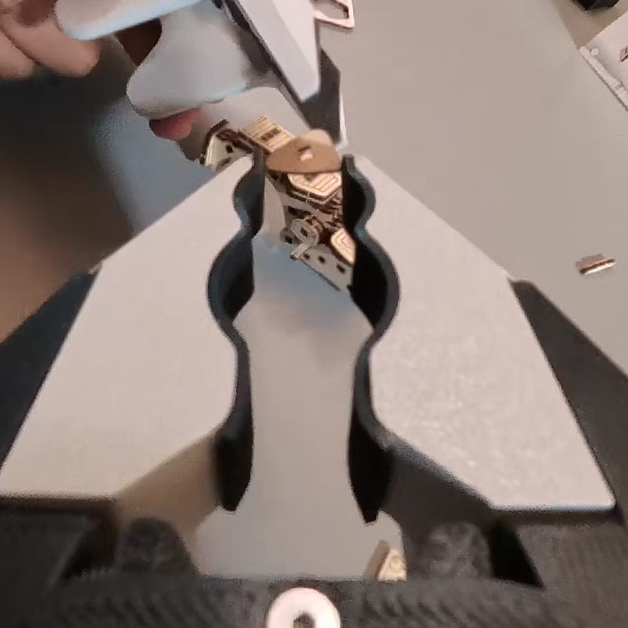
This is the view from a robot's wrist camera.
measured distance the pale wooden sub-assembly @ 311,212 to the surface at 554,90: 22.9 centimetres.
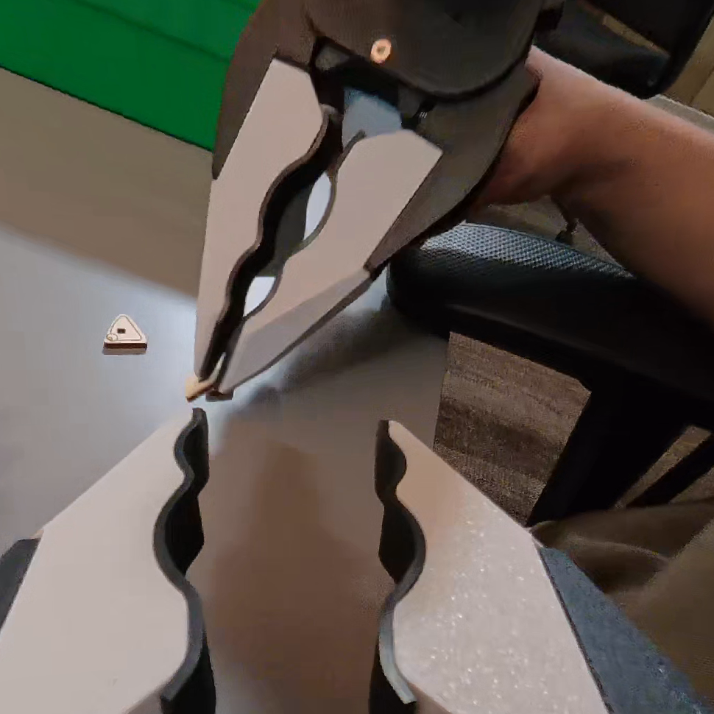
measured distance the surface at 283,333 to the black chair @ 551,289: 16.6 centimetres.
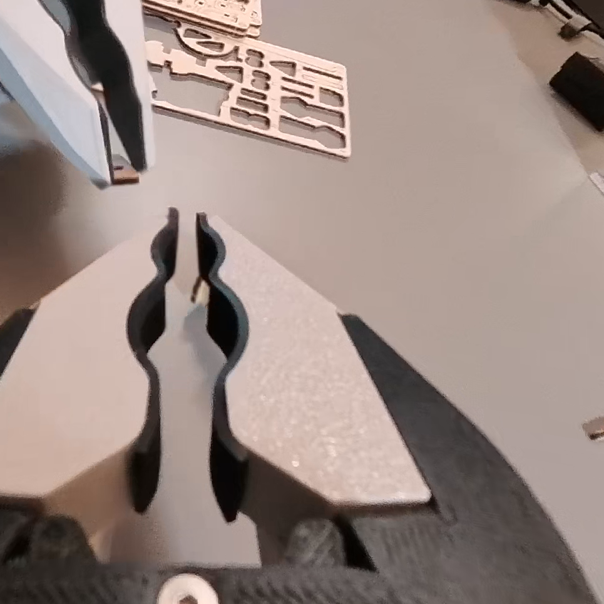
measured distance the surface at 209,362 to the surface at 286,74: 20.5 centimetres.
